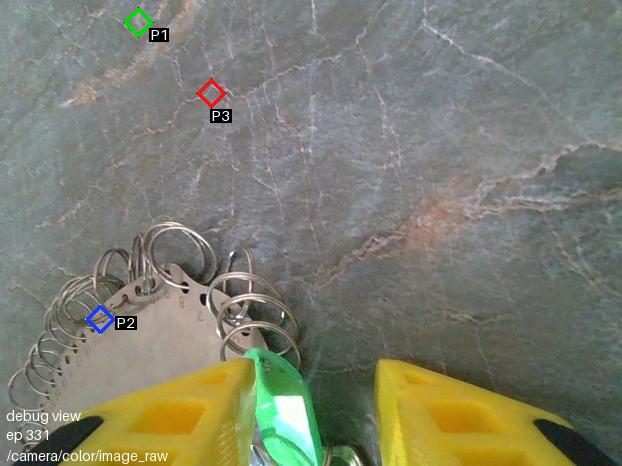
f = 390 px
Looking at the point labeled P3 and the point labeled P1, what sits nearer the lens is the point labeled P3.
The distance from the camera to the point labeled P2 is 164 millimetres.
